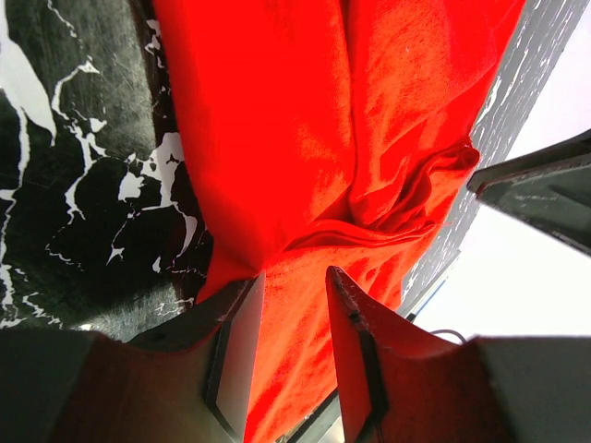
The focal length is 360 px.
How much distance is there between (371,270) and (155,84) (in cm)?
17.5

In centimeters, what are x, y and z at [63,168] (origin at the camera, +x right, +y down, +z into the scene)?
(-5.0, -1.2, 7.7)

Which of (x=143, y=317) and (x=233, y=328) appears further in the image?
(x=143, y=317)

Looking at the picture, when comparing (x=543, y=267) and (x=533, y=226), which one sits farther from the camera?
(x=543, y=267)

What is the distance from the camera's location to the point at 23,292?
84 millimetres

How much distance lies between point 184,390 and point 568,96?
66.3 centimetres

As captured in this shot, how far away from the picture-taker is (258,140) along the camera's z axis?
0.107m

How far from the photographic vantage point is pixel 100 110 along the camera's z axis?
77 mm

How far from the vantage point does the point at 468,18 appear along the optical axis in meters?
0.142

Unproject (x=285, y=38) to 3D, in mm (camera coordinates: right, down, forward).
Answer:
(-3, -51, 97)

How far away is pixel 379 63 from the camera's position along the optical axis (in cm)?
12.3

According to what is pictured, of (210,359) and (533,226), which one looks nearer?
(210,359)

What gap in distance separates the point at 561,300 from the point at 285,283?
28.60 inches

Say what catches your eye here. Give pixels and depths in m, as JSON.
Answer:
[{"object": "red cloth", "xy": [277, 138], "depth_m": 0.112}]

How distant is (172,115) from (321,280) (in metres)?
0.114

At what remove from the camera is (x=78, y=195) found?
82mm

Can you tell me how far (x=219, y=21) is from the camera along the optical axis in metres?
0.082

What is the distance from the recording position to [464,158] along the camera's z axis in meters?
0.241
